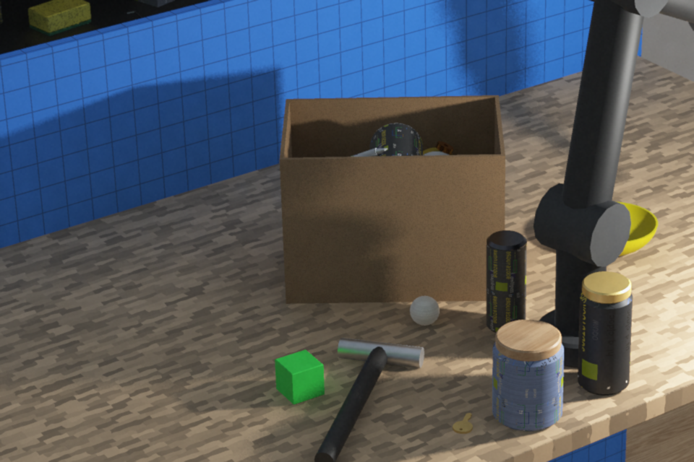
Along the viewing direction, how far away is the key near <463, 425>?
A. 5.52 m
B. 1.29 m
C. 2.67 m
C.

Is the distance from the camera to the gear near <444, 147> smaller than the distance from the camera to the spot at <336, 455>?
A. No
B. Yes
A.

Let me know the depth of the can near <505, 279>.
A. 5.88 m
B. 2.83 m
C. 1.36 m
B.

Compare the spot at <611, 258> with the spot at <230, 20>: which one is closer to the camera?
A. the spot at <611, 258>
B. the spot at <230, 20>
A.

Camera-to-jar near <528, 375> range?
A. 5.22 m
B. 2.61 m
B.

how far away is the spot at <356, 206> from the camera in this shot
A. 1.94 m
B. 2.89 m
B.

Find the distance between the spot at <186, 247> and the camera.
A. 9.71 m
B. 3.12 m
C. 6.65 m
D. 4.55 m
B.

